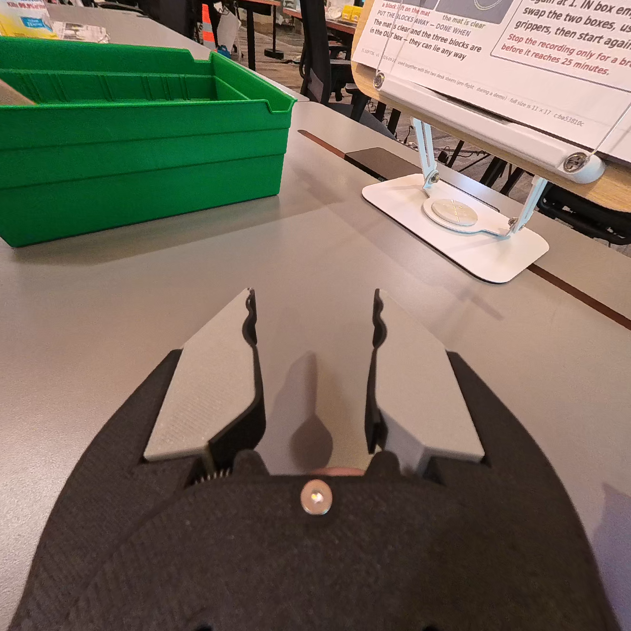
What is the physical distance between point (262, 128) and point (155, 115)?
0.318ft

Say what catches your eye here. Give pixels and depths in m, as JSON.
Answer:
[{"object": "white document stand", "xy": [478, 245], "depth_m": 0.327}]

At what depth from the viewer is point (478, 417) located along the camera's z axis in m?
0.069

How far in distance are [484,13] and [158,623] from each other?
363mm

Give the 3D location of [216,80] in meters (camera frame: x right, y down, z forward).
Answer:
(-0.138, -0.329, 0.370)

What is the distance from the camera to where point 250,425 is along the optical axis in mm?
71

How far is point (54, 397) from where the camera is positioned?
6.26 inches

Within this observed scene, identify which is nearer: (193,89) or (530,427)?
(530,427)

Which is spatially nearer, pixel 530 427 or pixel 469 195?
pixel 530 427

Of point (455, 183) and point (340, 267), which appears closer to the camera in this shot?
point (340, 267)

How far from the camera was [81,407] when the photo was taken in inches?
6.22

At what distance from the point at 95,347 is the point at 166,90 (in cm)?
36.8

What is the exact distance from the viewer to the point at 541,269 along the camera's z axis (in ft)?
1.052

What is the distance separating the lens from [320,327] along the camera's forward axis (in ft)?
0.723

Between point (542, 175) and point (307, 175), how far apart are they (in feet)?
0.925

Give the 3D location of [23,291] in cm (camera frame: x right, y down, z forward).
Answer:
(-22.3, -1.9, 20.3)

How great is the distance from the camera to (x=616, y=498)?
167 mm

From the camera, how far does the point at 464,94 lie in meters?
0.225
